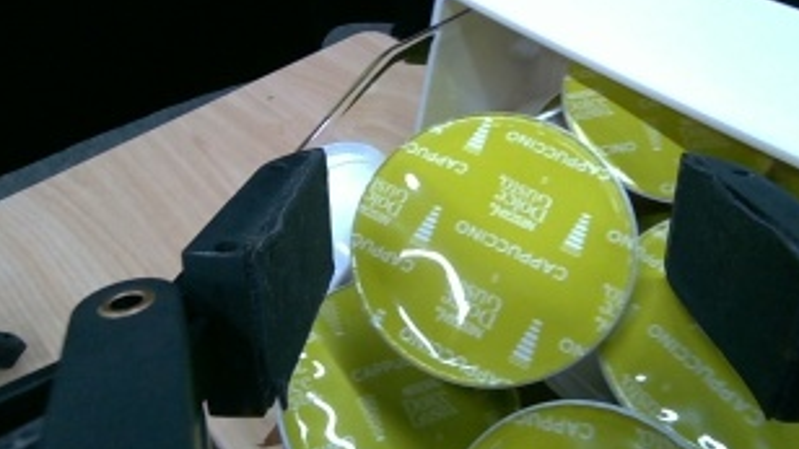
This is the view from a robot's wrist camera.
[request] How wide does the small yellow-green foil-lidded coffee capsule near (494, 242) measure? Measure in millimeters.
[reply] Something like 52 millimeters.
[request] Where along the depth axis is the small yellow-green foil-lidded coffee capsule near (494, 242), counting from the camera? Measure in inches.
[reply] It's roughly 4.1 inches from the lens.
